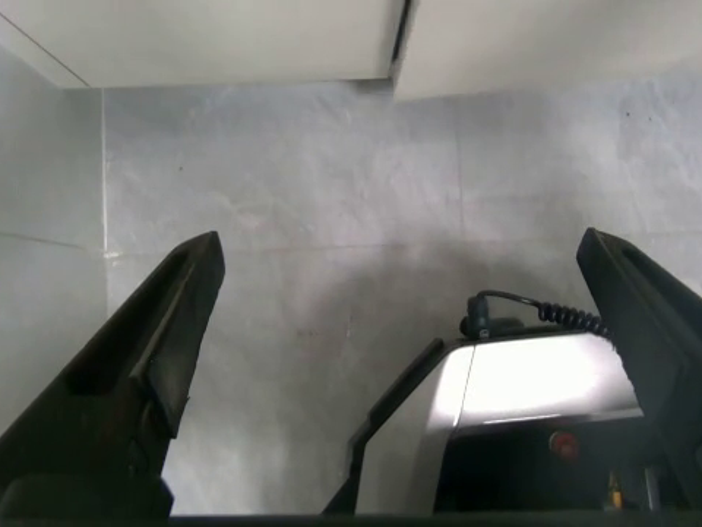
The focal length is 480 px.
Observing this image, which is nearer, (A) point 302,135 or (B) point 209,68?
(B) point 209,68

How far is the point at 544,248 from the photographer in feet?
2.454

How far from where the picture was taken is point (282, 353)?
0.733 meters

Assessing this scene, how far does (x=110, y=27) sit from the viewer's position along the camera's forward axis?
17.73 inches

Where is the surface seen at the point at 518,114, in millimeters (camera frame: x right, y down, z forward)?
(260, -231, 737)

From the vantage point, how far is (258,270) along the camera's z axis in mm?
735

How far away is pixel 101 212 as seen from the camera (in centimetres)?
72.3

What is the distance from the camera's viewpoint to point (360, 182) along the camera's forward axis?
0.734 meters

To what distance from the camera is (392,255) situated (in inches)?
29.10

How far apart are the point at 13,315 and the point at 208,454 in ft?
1.121

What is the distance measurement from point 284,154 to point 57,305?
0.365 m

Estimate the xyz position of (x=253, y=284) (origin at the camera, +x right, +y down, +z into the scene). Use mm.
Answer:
(-148, 33, 734)

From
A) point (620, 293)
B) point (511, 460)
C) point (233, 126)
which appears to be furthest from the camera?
point (233, 126)

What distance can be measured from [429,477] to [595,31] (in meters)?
0.505

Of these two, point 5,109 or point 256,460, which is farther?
point 256,460

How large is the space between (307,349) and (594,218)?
49.8 cm

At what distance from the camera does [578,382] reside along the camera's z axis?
496 millimetres

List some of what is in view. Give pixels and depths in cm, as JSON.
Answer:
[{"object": "grey floor", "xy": [310, 174], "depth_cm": 73.2}]
